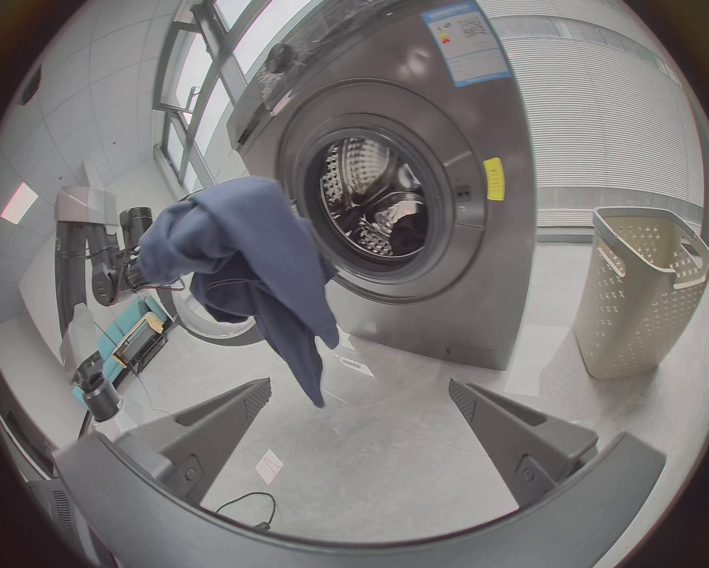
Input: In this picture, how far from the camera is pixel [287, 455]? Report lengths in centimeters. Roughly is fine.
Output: 45 cm
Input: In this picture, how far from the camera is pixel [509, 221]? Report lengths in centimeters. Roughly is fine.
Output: 21 cm
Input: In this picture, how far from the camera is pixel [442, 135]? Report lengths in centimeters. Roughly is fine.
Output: 20 cm
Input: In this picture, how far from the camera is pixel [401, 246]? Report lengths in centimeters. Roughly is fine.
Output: 47 cm
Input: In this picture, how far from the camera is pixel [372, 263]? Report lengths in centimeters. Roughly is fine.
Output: 50 cm
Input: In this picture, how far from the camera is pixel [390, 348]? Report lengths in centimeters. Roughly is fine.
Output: 66 cm
